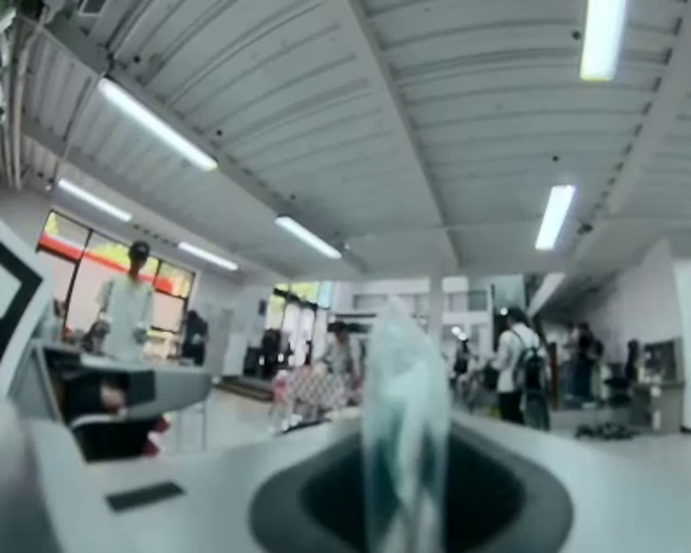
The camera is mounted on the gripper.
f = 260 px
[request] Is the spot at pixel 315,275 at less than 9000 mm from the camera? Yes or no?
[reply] Yes.
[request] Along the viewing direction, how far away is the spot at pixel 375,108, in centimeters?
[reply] 189.5 cm.
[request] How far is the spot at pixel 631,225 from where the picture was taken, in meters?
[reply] 2.026 m.
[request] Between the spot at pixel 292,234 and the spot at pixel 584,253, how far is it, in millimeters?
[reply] 4641 mm.
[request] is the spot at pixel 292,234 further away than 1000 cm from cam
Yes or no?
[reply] No.
